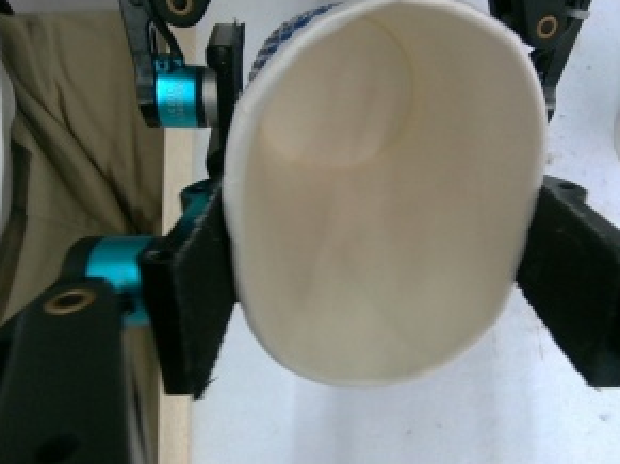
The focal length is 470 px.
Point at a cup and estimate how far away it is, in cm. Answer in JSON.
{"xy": [382, 158], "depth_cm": 15.7}
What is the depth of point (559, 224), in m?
0.090
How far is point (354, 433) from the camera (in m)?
0.208
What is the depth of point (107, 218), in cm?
31.7
